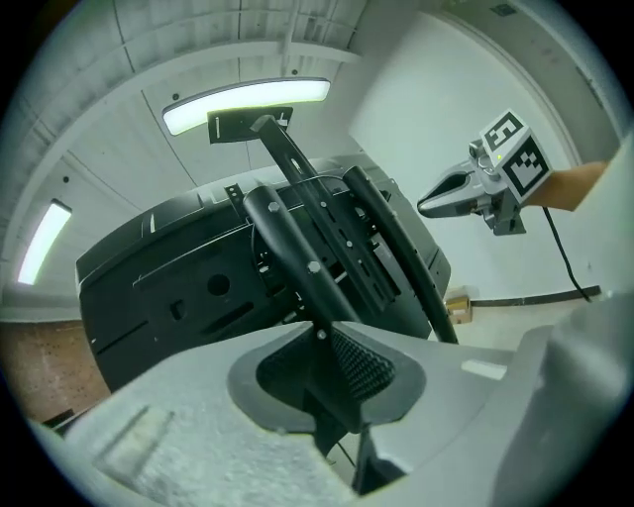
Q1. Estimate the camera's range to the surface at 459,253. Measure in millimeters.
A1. 1080

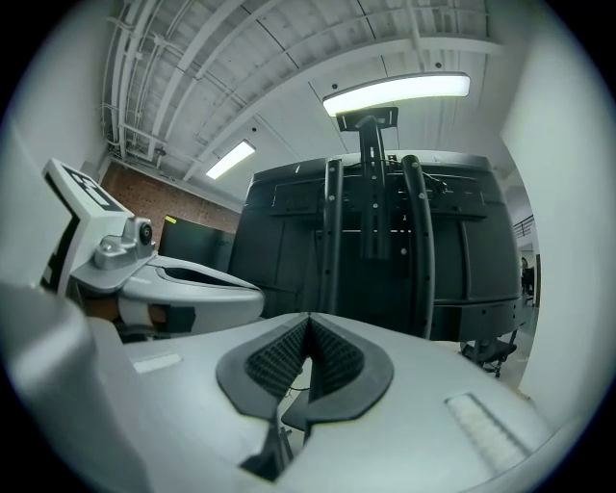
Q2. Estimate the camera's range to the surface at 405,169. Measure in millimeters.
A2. 310

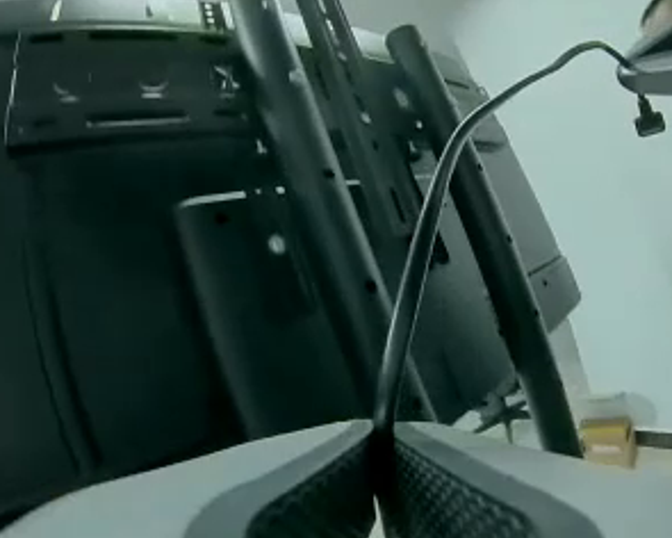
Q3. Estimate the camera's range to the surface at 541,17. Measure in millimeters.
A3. 1113

